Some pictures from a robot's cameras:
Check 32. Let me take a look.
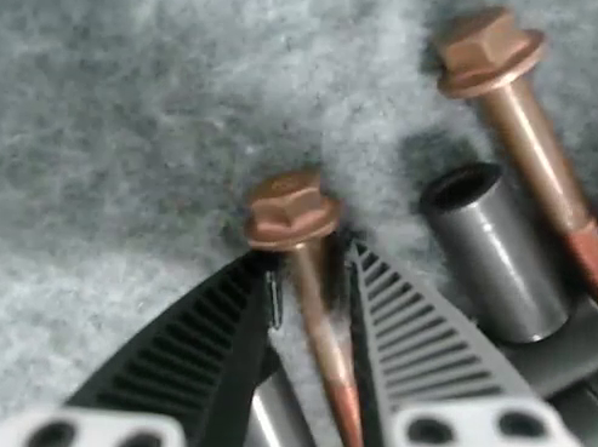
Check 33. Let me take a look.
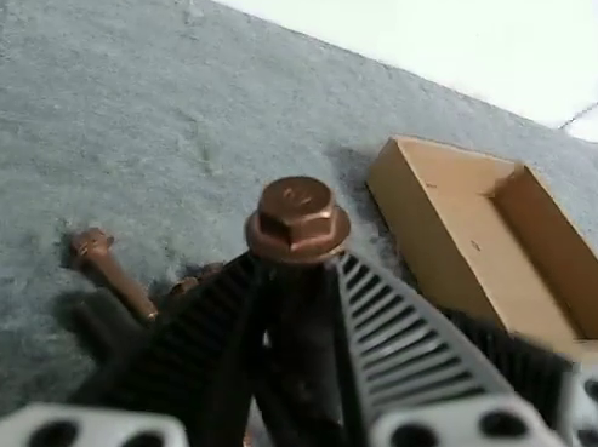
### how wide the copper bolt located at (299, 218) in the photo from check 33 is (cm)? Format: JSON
{"value_cm": 2.0}

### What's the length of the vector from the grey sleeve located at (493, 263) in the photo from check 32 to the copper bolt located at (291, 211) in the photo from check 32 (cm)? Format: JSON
{"value_cm": 4.3}

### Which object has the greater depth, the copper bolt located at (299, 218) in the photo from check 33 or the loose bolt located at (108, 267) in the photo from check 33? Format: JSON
{"value": "loose bolt"}

